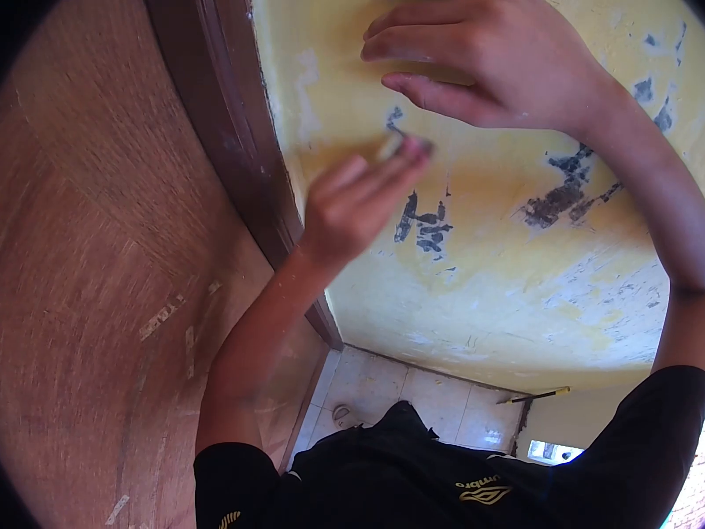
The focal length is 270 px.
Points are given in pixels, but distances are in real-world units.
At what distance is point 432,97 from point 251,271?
38.6 centimetres

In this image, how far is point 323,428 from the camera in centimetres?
125.2

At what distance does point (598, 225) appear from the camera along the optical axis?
20.0 cm

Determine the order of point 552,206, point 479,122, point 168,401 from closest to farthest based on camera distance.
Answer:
point 479,122, point 552,206, point 168,401

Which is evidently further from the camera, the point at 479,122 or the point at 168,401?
the point at 168,401

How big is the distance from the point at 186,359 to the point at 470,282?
455 millimetres

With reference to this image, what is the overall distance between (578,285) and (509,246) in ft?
0.477

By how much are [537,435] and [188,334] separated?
1.604 metres

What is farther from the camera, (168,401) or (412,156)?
(168,401)

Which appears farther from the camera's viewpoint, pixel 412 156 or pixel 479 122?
pixel 412 156

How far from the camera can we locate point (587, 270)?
26.3 cm

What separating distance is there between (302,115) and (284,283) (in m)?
0.179

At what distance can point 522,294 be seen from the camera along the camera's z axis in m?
0.384

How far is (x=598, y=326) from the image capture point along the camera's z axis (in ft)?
1.156

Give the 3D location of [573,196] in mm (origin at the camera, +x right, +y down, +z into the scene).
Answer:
(214, -70, 193)

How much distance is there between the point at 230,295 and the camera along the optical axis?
1.301ft

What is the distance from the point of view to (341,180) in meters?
0.231

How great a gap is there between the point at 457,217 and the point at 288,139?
0.707 ft

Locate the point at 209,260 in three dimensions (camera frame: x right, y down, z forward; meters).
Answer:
(-0.190, -0.007, 0.326)

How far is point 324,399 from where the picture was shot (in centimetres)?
132.0

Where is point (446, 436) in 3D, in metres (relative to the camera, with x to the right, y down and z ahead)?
(0.505, 0.950, 1.219)

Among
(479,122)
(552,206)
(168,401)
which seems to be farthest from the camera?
(168,401)

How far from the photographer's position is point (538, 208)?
230 mm
